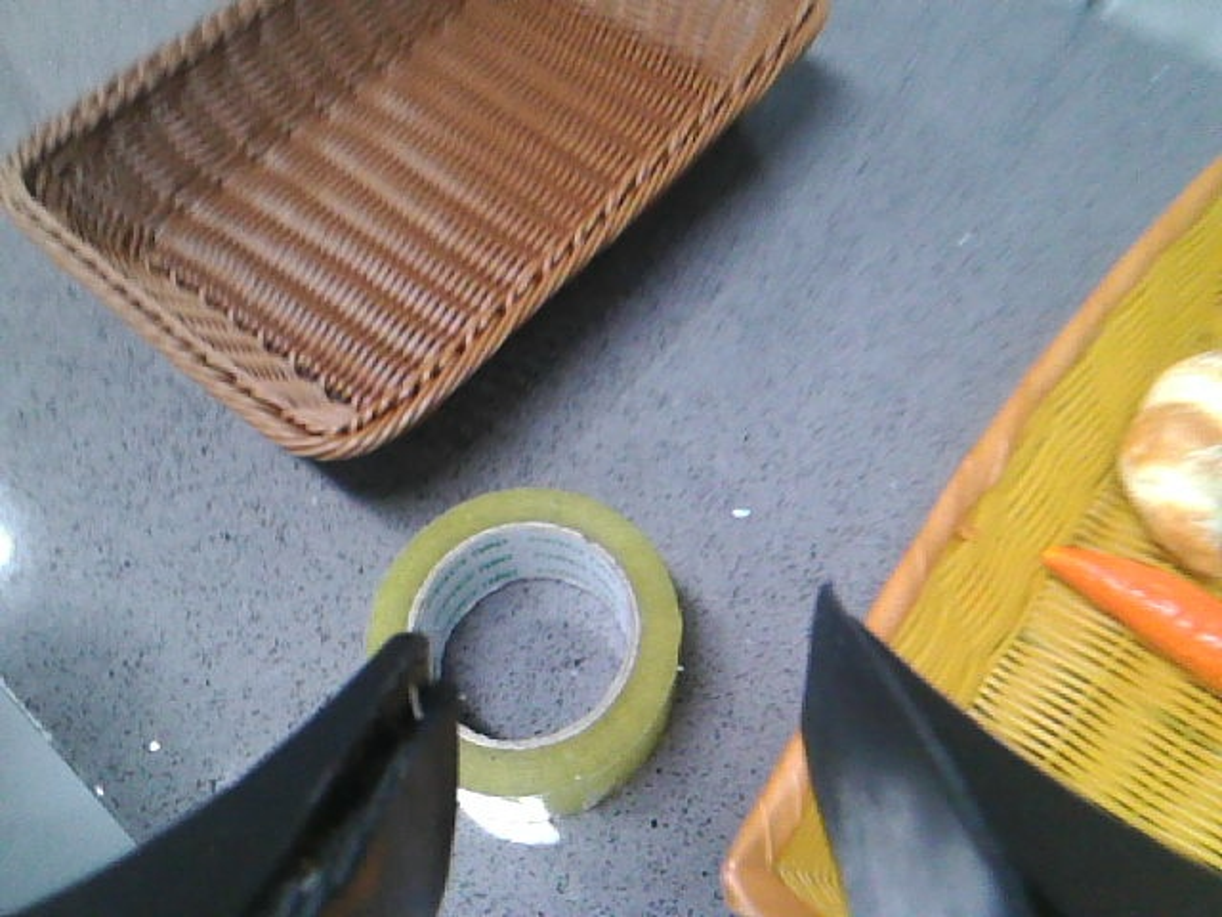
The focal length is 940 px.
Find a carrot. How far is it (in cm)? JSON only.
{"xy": [1144, 598], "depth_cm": 34.0}
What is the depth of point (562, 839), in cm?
33.8
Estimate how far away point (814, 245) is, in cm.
47.4
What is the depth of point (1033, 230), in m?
0.475
